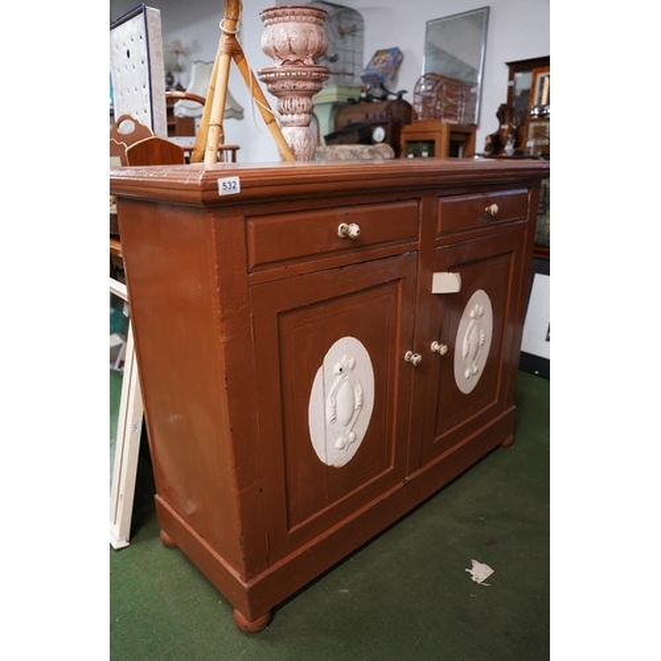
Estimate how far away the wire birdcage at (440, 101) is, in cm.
304.3
